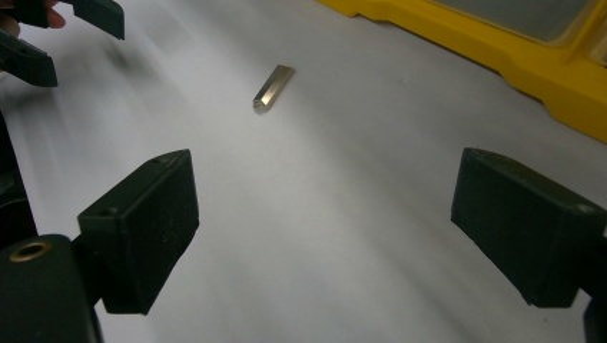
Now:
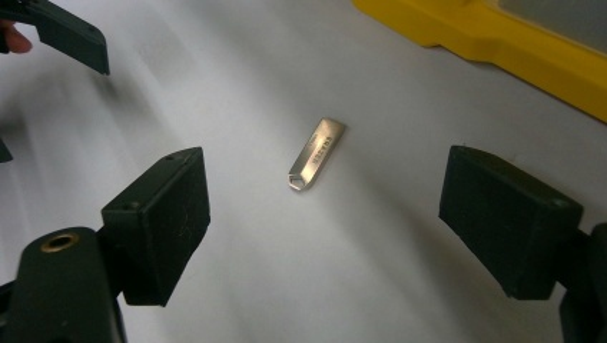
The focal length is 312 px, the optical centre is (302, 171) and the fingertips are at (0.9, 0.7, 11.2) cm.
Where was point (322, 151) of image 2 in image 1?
[277, 85]
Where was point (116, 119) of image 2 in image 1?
[127, 81]
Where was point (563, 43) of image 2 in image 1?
[422, 1]
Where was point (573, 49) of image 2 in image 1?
[427, 4]
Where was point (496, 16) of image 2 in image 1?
out of view
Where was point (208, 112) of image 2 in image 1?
[198, 69]
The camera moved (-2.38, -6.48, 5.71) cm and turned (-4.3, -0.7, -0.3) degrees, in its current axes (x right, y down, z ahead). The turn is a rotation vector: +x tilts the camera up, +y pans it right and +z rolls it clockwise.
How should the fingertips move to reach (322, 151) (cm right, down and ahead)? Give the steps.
In image 1: (277, 85)
Lens distortion: small
Corrected for the turn = (277, 85) rotated by (4.3, 0.7, 0.3) degrees = (281, 59)
Parallax in y = 59 - 151 = -92 px
Pixels from centre = 59 - 171 = -112 px
Depth = (focal length · move down - pixels from centre · move ahead) / parallax = (312 · (-6.48) - (-112) · 5.71) / (-92) = (-2021.76 - (-639.52)) / (-92) = -1382.24 / (-92) = 15.0 cm
Right of the camera = (x - centre x) · depth / focal length = (322 - 302) · 15.0 / 312 = 1.0 cm
Down from the camera = (y - centre y) · depth / focal length = (151 - 171) · 15.0 / 312 = -1.0 cm
From the fingertips = (right, down, depth) - fingertips = (1.0, -1.0, 15.0) - (0.9, 0.7, 11.2) = (0.1, -1.7, 3.8) cm
Is that point where the fingertips would close? no
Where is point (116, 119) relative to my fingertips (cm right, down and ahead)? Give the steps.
In image 1: (127, 81)
Lens distortion: small
Corrected for the turn = (127, 81) rotated by (4.3, 0.7, 0.3) degrees = (128, 55)
Parallax in y = 55 - 119 = -64 px
Pixels from centre = 55 - 171 = -116 px
Depth = (focal length · move down - pixels from centre · move ahead) / parallax = (312 · (-6.48) - (-116) · 5.71) / (-64) = (-2021.76 - (-662.36)) / (-64) = -1359.4 / (-64) = 21.2 cm
Right of the camera ≈ -12.8 cm
Down from the camera ≈ -3.6 cm
From the fingertips = (right, down, depth) - fingertips = (-12.8, -3.6, 21.2) - (0.9, 0.7, 11.2) = (-13.7, -4.3, 10.0) cm
Is that point where the fingertips would close? no
